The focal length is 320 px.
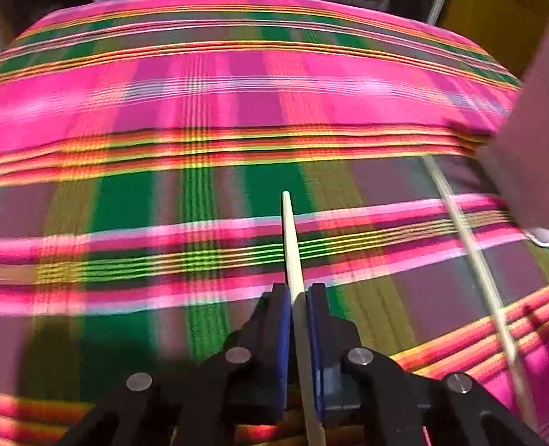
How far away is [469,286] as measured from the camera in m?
0.140

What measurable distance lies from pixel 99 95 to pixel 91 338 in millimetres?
168

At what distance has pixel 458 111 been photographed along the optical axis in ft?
0.796

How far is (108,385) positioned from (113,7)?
442 mm

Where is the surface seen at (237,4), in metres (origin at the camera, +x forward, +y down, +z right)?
(0.340, -0.277, -0.053)

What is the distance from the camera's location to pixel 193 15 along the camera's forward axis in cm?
30.2

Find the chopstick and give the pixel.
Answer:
(296,268)

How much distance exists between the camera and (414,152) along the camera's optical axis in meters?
0.195

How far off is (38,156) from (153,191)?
0.088m

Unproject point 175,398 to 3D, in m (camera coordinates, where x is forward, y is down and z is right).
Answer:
(0.068, 0.043, -0.025)

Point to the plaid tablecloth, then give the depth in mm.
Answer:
(148, 138), 172 mm

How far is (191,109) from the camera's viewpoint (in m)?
0.190

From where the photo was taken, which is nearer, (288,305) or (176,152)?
(288,305)

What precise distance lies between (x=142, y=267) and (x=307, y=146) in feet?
0.374

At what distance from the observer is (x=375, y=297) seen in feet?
0.439

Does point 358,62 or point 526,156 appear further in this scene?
point 358,62

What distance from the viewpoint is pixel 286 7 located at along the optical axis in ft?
1.161

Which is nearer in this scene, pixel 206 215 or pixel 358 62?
pixel 206 215

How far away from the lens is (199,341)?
0.377 feet
